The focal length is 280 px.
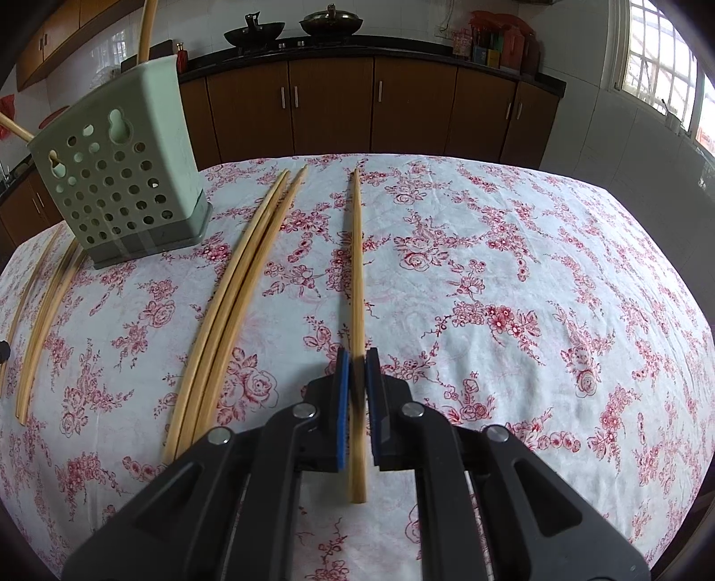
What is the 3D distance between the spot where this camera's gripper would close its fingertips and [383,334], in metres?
0.023

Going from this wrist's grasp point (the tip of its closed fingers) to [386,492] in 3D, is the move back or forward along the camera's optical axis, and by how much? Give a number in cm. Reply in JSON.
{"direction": "back", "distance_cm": 3.7}

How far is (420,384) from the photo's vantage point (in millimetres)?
125

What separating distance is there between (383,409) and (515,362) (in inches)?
3.83

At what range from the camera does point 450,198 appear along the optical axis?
23.7cm

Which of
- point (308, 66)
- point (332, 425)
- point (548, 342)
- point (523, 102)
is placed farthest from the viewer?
point (523, 102)

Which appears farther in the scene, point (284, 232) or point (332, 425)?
point (284, 232)

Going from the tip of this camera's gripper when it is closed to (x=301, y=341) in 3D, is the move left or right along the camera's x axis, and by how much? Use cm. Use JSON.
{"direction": "left", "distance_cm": 2.9}

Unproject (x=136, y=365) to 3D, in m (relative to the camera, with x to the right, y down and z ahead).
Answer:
(-0.129, 0.043, 0.119)

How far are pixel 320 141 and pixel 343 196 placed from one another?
1.172 meters

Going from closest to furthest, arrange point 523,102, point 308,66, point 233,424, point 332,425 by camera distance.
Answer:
point 332,425 < point 233,424 < point 308,66 < point 523,102

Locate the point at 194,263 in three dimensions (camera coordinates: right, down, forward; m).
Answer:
(-0.116, -0.020, 0.172)

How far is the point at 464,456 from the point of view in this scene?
6.2cm

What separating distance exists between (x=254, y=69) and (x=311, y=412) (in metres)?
1.323

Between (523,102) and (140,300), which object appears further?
(523,102)

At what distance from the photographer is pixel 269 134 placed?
3.624 feet

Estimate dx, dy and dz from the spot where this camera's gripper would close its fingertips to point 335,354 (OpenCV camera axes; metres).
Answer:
(-0.012, -0.005, 0.005)

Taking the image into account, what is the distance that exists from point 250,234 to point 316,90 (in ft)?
3.843

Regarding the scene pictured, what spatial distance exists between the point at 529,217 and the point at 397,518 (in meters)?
0.273

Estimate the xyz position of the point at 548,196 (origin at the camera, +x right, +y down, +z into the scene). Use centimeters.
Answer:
(24.5, -12.1, 27.3)

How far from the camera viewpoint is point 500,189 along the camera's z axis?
0.264 meters

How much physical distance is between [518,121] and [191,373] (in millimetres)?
1772

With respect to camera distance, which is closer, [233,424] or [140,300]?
[233,424]

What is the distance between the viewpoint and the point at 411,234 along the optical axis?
0.198 meters

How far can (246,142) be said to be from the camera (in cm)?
111.0

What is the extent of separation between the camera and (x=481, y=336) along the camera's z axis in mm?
142

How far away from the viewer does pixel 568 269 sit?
185 millimetres
